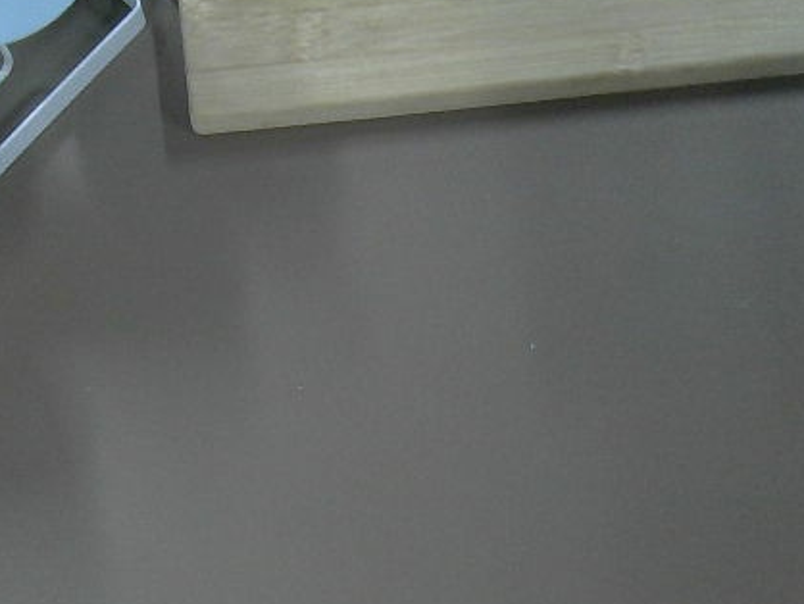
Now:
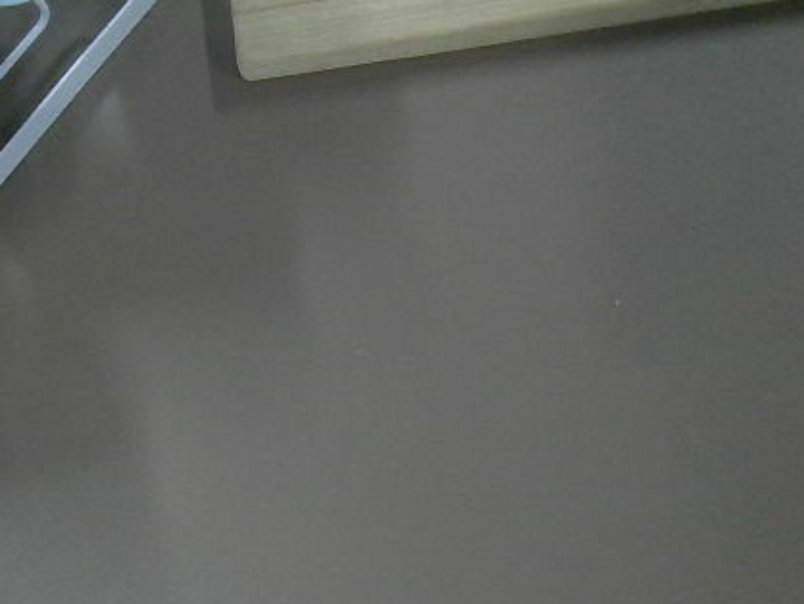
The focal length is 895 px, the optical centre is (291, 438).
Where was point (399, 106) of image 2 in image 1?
[338, 163]
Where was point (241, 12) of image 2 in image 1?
[195, 71]
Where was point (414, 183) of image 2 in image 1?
[352, 233]
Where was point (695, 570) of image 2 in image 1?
[608, 590]
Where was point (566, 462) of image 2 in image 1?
[491, 490]
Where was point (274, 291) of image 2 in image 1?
[221, 327]
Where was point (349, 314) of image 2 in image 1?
[291, 350]
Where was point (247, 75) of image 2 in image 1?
[199, 129]
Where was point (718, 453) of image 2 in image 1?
[626, 482]
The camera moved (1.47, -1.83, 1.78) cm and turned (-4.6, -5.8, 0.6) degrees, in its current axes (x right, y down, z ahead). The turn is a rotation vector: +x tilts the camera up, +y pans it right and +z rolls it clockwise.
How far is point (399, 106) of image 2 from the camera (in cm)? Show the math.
Match in image 1: (338, 163)
Lens distortion: small
With the camera's turn undone = (338, 163) rotated by (4.6, 5.8, -0.6) degrees = (429, 78)
Parallax in x = 429 − 399 = 30 px
Pixels from centre = 429 − 291 = 138 px
Depth = (focal length × move right − pixels from centre × move ahead) / parallax = (895 × 1.47 − 138 × 1.78) / 30 = (1315.65 − 245.64) / 30 = 1070.01 / 30 = 35.7 cm
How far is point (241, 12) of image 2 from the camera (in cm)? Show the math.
Match in image 1: (195, 71)
Lens distortion: small
With the camera's turn undone = (195, 71) rotated by (4.6, 5.8, -0.6) degrees = (280, -13)
Parallax in x = 280 − 241 = 39 px
Pixels from centre = 280 − 291 = -11 px
Depth = (focal length × move right − pixels from centre × move ahead) / parallax = (895 × 1.47 − (-11) × 1.78) / 39 = (1315.65 − (-19.58)) / 39 = 1335.23 / 39 = 34.2 cm
